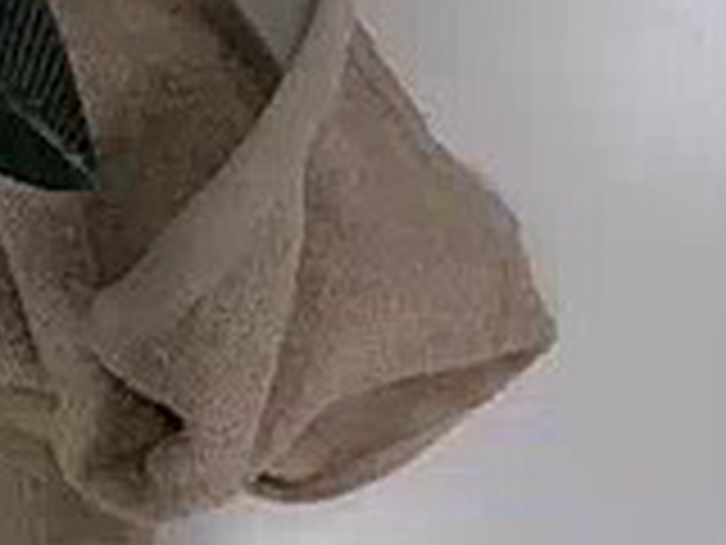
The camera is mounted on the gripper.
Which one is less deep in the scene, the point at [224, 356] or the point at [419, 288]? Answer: the point at [224, 356]
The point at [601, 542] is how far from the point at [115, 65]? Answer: 0.276 metres
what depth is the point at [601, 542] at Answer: 0.408 metres
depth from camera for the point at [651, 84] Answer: 0.368 metres
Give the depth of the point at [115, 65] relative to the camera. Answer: 0.262 metres
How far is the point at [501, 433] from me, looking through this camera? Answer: 0.374 metres
